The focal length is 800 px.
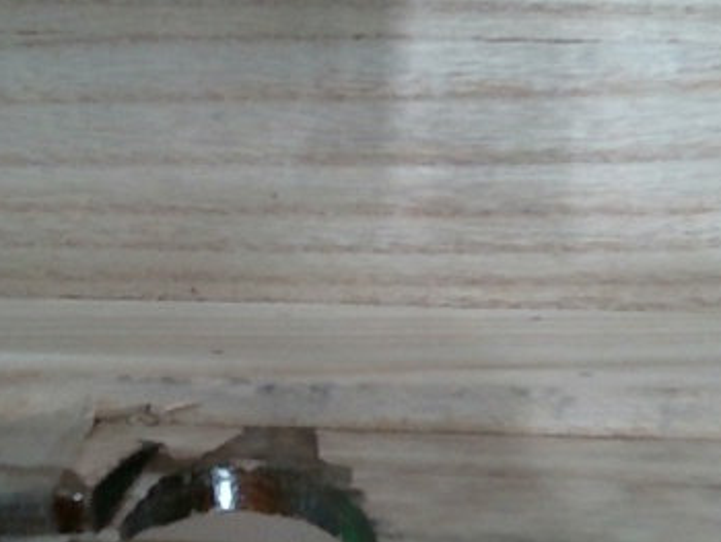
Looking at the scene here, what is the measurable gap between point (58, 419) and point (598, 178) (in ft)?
0.402

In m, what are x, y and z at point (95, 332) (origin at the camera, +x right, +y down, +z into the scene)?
(-0.051, 0.012, 0.152)

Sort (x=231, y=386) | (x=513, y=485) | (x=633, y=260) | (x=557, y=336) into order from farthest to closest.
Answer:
(x=633, y=260) > (x=557, y=336) > (x=231, y=386) > (x=513, y=485)

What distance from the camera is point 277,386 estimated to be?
0.128 meters

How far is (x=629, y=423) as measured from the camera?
12.4cm

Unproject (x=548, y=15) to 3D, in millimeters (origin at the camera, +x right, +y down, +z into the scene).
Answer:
(39, -53, 168)

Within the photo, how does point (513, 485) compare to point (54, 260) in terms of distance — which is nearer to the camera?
point (513, 485)

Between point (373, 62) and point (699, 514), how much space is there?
4.20 inches

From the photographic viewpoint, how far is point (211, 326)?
0.158 m

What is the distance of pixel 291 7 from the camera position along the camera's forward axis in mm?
165

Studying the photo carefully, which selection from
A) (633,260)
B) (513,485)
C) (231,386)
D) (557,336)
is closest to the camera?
(513,485)

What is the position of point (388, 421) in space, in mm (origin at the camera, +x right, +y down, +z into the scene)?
(4, 22, 119)

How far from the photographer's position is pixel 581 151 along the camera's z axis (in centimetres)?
17.6

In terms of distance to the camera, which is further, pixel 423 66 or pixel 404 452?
pixel 423 66

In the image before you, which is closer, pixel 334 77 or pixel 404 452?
pixel 404 452

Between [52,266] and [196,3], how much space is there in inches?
2.67

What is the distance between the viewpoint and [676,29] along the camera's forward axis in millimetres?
169

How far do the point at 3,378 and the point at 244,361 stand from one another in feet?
0.130

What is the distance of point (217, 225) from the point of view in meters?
0.177

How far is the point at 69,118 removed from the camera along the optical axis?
0.170 m

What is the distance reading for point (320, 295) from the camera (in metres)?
0.181

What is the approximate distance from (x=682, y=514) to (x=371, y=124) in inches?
3.95
